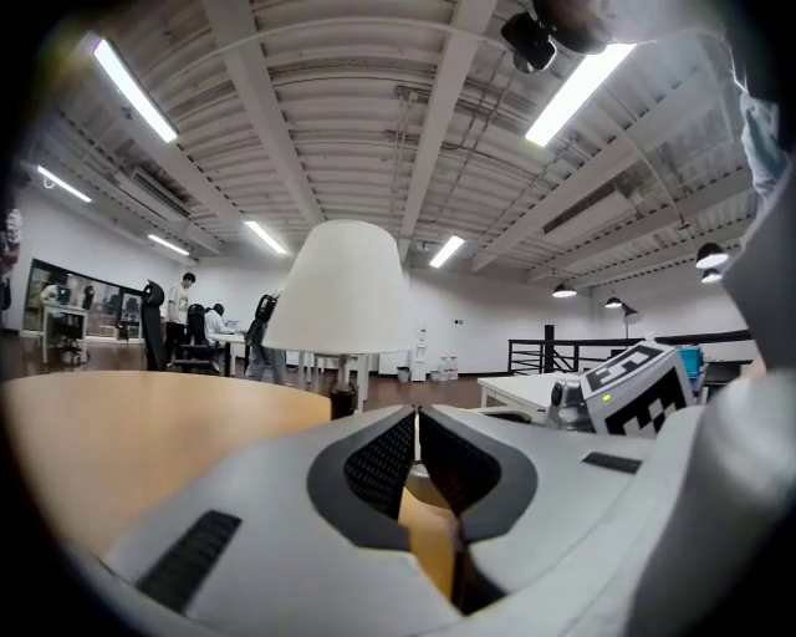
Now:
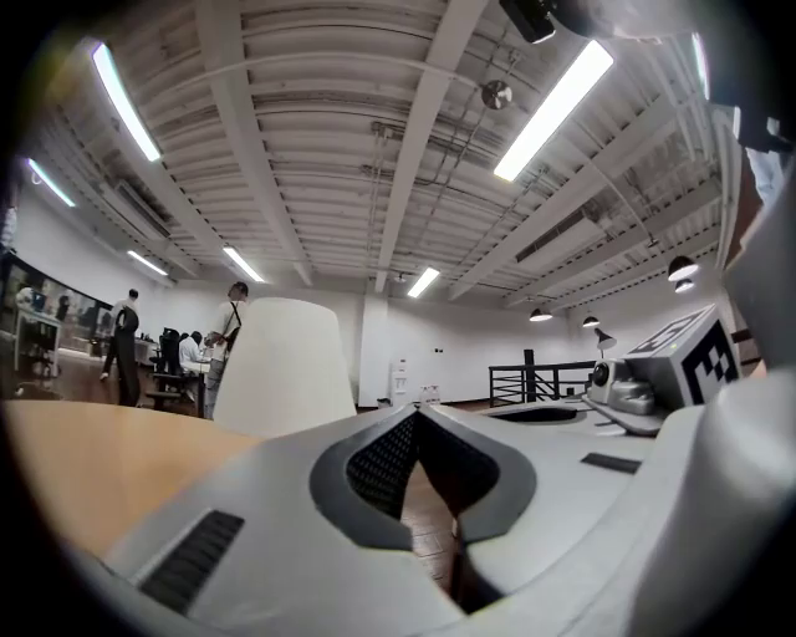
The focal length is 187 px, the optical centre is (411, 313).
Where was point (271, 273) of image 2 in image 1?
[294, 244]
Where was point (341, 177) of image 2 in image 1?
[363, 143]
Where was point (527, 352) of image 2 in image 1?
[548, 328]
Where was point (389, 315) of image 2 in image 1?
[411, 285]
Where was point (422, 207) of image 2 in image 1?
[447, 172]
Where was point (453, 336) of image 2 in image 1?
[474, 308]
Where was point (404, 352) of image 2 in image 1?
[425, 322]
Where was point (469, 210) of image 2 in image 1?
[496, 177]
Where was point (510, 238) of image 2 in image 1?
[538, 208]
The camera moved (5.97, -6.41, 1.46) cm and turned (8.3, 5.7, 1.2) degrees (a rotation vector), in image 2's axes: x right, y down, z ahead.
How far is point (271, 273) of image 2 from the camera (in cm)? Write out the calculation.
Same point in image 1: (294, 244)
Lens distortion: too large to triangulate
Estimated depth: about 355.7 cm
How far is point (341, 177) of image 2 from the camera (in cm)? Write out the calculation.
Same point in image 1: (363, 143)
Lens distortion: too large to triangulate
Estimated depth: about 170.0 cm
